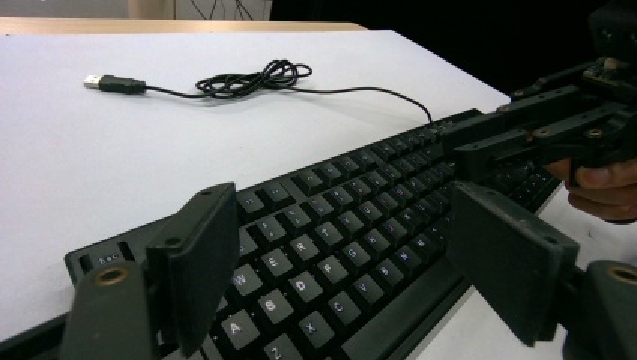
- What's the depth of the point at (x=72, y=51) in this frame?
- around 30.4cm
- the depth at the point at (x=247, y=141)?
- around 27.1cm
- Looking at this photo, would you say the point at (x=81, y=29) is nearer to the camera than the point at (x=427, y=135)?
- no
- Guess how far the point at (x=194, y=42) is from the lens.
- around 38.4cm
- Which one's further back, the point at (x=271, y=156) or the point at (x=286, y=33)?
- the point at (x=286, y=33)
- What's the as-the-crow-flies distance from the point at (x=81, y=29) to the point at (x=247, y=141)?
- around 27.0cm
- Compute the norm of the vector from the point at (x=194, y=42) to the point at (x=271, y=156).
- around 21.6cm
